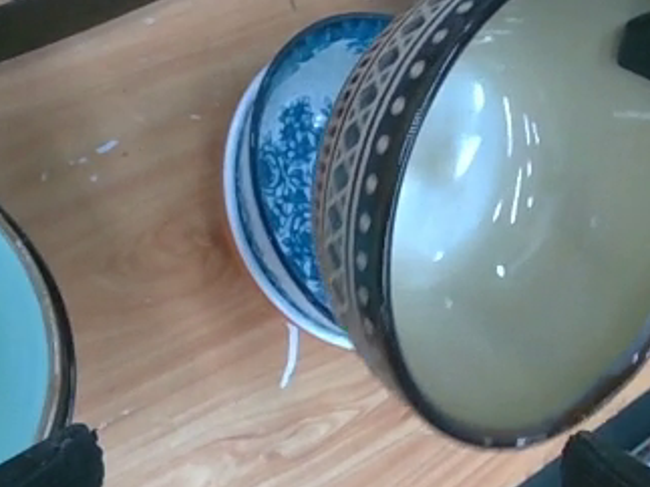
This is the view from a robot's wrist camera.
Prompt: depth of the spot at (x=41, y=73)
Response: approx. 32.7 cm

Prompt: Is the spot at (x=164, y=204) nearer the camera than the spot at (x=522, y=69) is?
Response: no

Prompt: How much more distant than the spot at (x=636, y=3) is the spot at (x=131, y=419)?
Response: approx. 12.4 cm

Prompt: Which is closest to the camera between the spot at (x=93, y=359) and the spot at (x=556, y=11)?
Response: the spot at (x=556, y=11)

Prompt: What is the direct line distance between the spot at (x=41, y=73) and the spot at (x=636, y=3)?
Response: approx. 21.6 cm

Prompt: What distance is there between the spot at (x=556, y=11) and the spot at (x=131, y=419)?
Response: approx. 21.1 cm

